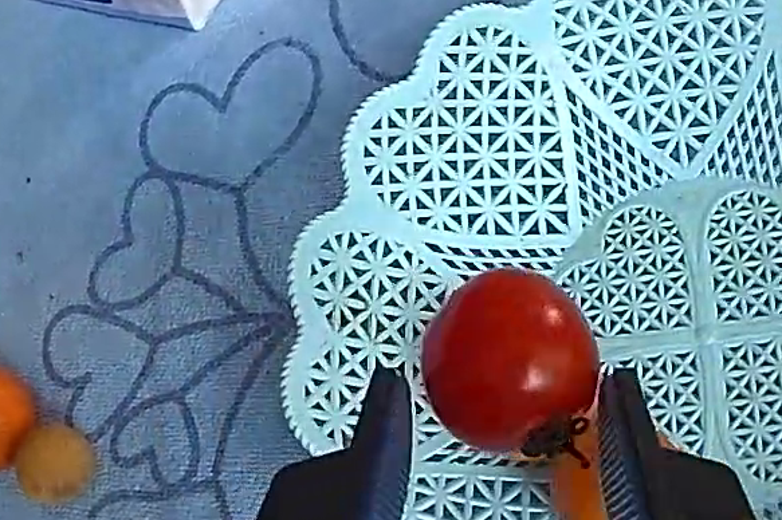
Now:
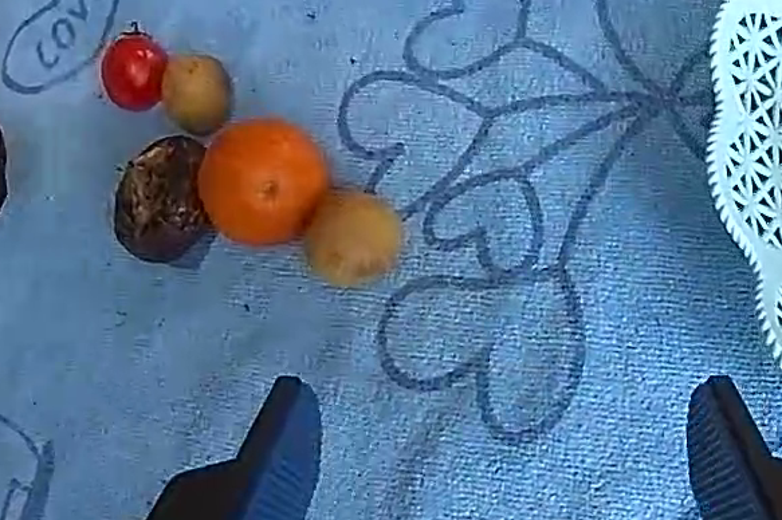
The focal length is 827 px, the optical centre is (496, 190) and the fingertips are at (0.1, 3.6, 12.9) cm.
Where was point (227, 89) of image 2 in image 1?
out of view
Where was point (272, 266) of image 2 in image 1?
[2, 487]
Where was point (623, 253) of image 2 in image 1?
[262, 463]
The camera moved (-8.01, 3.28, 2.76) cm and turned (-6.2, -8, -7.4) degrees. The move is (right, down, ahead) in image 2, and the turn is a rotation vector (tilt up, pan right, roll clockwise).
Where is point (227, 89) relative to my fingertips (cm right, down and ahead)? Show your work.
Same point in image 1: out of view, so can't triangulate
Depth by eye ≈ 26.6 cm
Right of the camera ≈ -9.0 cm
Down from the camera ≈ -3.4 cm
From the fingertips = (right, down, depth) - fingertips = (-9.0, -3.4, 26.6) - (0.1, 3.6, 12.9) = (-9.1, -7.0, 13.7) cm
Would closing now pinch that exact spot? no
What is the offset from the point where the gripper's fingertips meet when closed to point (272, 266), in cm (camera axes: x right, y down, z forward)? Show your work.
Same point in image 1: (2, 487)
Lens distortion: too large to triangulate
Depth by eye ≈ 24.7 cm
Right of the camera ≈ -6.9 cm
Down from the camera ≈ 2.3 cm
From the fingertips = (right, down, depth) - fingertips = (-6.9, 2.3, 24.7) - (0.1, 3.6, 12.9) = (-7.0, -1.3, 11.8) cm
Would closing now pinch that exact spot? no
